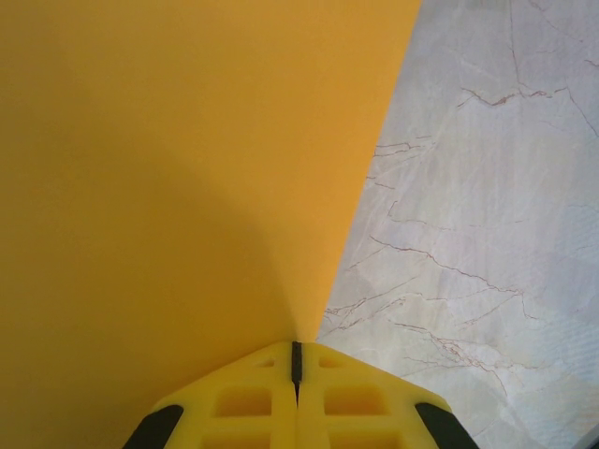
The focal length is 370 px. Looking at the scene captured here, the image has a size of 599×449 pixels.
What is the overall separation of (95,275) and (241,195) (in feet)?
0.098

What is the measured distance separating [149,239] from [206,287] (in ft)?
0.052

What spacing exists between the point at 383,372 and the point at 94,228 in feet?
0.197

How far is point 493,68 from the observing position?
0.114 m

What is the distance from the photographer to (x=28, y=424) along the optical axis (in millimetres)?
64

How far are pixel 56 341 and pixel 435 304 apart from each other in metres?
0.110

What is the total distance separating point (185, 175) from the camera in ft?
0.220

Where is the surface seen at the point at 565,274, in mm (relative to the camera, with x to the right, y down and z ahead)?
(140, 25, 187)

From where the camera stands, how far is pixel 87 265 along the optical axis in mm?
62

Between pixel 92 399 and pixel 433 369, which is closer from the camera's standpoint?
pixel 92 399

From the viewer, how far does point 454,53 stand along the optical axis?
102 mm

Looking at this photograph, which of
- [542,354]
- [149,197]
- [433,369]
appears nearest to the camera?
[149,197]

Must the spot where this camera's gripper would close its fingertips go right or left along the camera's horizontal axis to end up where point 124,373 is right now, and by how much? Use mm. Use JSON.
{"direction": "left", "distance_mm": 34}

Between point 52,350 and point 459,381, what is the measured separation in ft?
0.476

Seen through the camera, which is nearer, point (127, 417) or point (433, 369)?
point (127, 417)

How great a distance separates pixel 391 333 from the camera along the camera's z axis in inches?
4.55

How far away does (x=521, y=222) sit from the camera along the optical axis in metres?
0.147

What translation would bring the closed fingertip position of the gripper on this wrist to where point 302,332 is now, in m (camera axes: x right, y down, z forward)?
(0.001, -0.008, 0.001)

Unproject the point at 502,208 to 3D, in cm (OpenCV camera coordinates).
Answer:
(7.7, -0.7, 13.6)

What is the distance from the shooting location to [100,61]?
0.182 ft

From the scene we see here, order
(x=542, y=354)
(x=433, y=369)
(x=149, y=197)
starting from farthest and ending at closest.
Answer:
(x=542, y=354)
(x=433, y=369)
(x=149, y=197)

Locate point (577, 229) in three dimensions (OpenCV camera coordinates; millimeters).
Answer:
(142, 2, 182)

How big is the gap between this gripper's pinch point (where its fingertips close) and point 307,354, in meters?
0.013

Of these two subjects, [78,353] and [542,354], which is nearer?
[78,353]

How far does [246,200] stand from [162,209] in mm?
17

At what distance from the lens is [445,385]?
143 millimetres

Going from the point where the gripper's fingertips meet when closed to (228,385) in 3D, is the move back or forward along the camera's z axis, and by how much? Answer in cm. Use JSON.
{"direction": "back", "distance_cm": 2.3}
